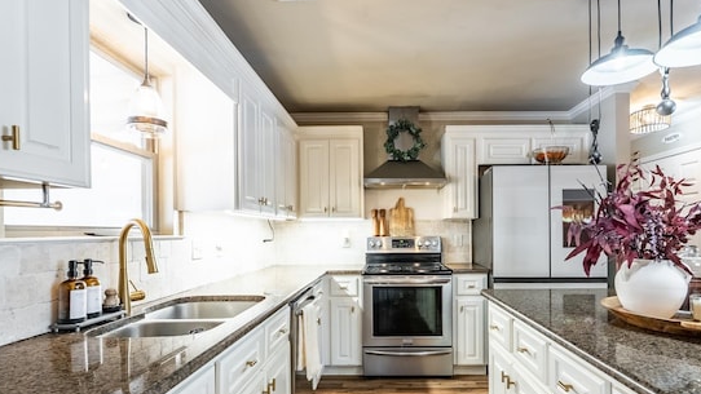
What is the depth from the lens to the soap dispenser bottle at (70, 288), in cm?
132.4
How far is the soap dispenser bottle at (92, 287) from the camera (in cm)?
139.4
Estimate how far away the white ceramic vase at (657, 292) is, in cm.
123.0
